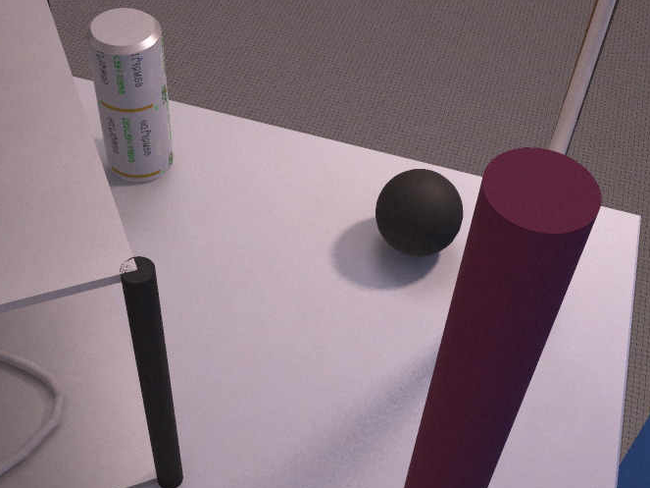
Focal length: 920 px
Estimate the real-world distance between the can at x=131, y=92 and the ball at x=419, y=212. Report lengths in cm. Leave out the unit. 22.6
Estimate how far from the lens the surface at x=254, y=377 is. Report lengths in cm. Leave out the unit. 63.7
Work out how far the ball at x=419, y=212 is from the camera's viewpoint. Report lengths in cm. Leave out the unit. 66.8
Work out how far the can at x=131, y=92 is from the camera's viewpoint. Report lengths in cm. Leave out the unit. 68.0
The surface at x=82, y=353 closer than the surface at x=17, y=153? Nope
